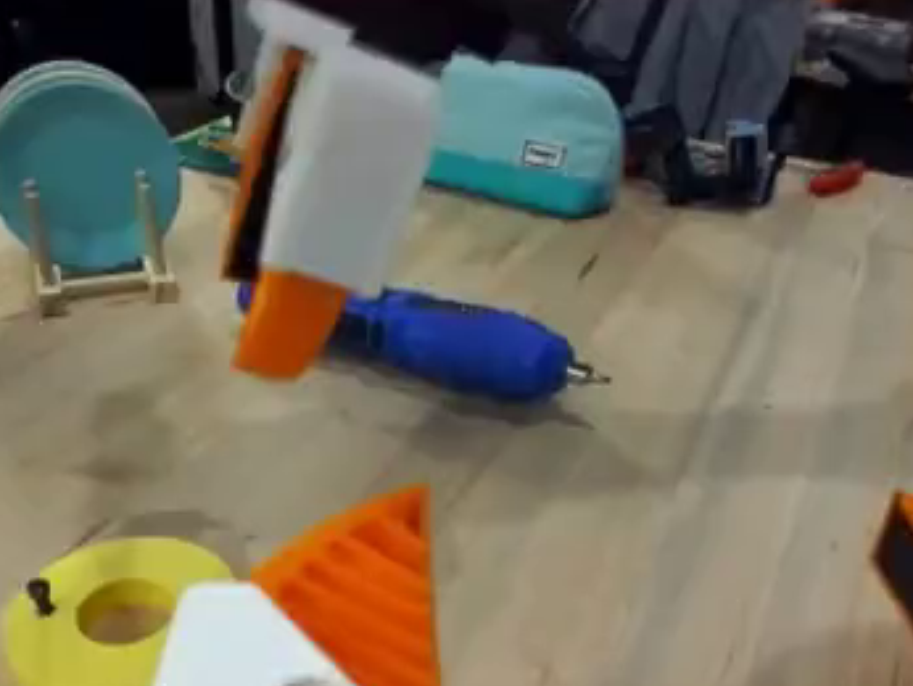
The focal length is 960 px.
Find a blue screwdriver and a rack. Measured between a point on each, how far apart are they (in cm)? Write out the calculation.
Blue screwdriver: at (441, 341), depth ≈ 52.2 cm
Rack: at (51, 294), depth ≈ 59.6 cm
Gap in the image plane ≈ 24.5 cm
Depth gap = 59.6 − 52.2 = 7.4 cm
Distance = √(gap in the image plane² + depth gap²) = √(24.5² + 7.4²) = 25.6 cm
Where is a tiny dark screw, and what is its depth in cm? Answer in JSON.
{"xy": [38, 600], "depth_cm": 36.4}
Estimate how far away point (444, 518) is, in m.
0.449
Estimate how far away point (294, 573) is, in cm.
16.3
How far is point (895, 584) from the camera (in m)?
0.187
